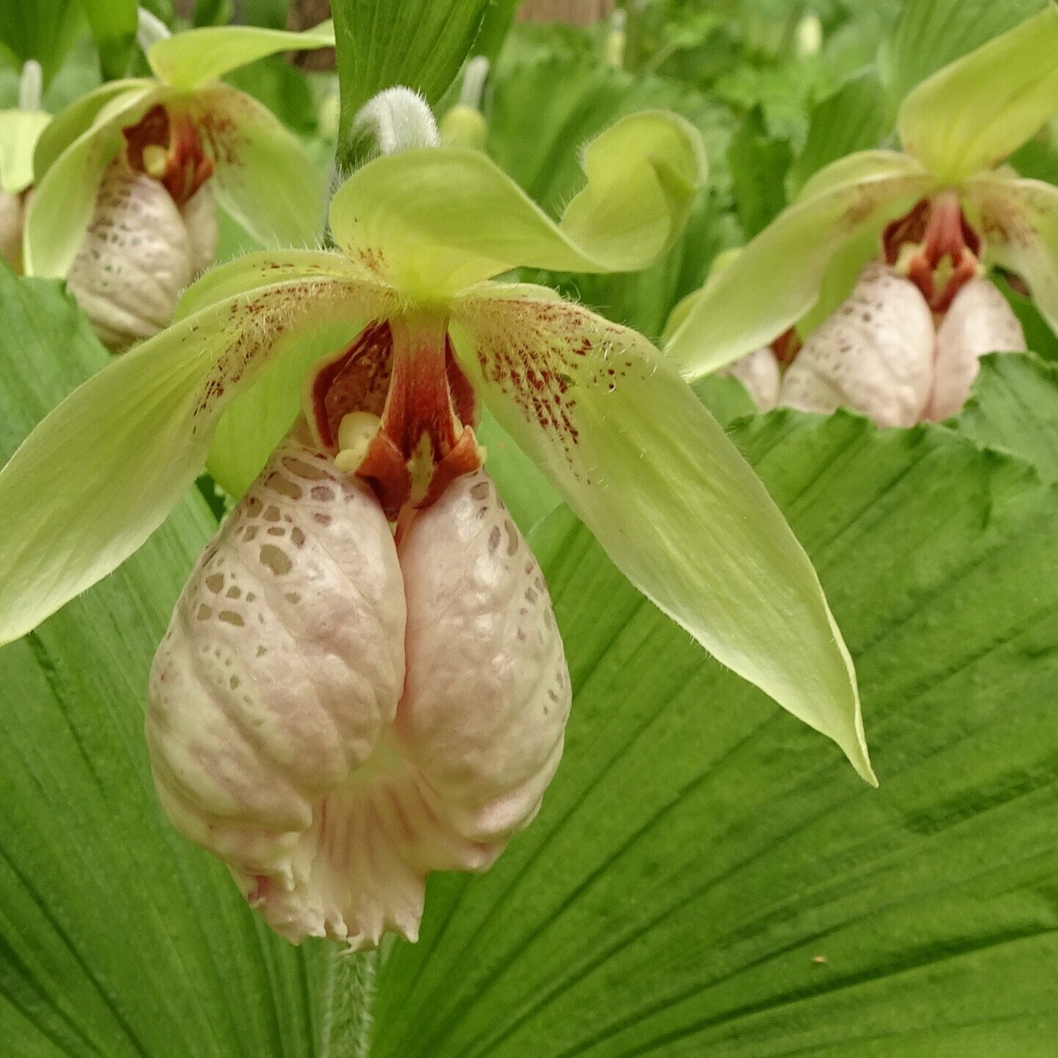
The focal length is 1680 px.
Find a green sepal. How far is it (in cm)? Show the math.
Pixel: (226, 50)
Opposite edges: (149, 62), (331, 31)
Span in pixels = sqrt((331 - 149)^2 + (62 - 31)^2) = 185 px
Physical span ≈ 3.8 cm
Distance = focal length * physical span / span in pixels = 1680 * 3.8 / 185 = 34.5 cm
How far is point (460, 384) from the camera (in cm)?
18.2
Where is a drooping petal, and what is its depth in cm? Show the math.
Pixel: (663, 498)
Opposite edges: (490, 298), (870, 777)
Span in pixels = sqrt((870 - 490)^2 + (777 - 298)^2) = 611 px
Physical span ≈ 6.3 cm
Distance = focal length * physical span / span in pixels = 1680 * 6.3 / 611 = 17.3 cm
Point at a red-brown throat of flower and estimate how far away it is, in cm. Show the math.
Pixel: (399, 412)
Opposite edges: (379, 321), (419, 507)
Span in pixels = sqrt((419 - 379)^2 + (507 - 321)^2) = 190 px
Physical span ≈ 2.0 cm
Distance = focal length * physical span / span in pixels = 1680 * 2.0 / 190 = 17.7 cm
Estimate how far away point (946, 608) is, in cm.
20.0
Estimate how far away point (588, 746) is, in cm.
21.5
